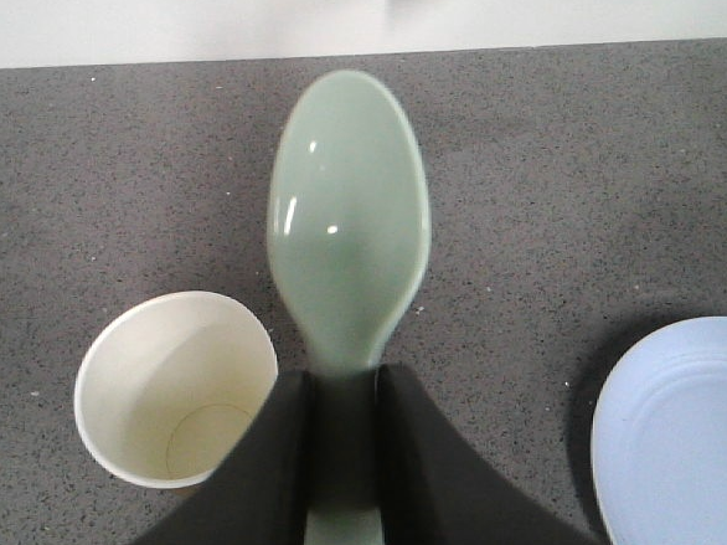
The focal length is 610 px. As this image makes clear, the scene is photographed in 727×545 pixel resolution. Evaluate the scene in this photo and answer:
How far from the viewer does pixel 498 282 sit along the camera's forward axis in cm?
45.9

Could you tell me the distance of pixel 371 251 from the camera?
0.425ft

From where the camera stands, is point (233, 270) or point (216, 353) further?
point (233, 270)

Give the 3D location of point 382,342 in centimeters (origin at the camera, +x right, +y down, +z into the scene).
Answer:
(0.4, 1.3, 11.7)

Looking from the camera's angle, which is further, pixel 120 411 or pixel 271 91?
pixel 271 91

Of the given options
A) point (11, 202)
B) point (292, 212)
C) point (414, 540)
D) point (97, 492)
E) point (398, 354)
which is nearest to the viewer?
point (414, 540)

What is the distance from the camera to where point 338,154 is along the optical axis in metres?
0.14

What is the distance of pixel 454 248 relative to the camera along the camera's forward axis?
47.3 centimetres

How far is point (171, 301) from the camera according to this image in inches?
11.56

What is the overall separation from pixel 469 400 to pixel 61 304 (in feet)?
0.96

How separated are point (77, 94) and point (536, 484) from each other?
48.2 cm

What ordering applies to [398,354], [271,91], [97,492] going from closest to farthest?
1. [97,492]
2. [398,354]
3. [271,91]

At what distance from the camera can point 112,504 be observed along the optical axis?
367 mm

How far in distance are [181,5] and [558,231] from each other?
0.36 meters

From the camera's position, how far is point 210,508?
0.07 m

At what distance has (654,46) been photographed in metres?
0.60

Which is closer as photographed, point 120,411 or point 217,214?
point 120,411

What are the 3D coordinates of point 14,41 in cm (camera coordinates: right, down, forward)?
(-29.0, -19.2, 49.8)

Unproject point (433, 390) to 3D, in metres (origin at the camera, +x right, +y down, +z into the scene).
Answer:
(0.047, 0.079, 0.414)

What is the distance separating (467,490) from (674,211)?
0.49 meters

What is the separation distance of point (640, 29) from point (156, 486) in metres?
0.59

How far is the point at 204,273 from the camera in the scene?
45.2 cm

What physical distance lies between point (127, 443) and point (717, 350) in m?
0.36
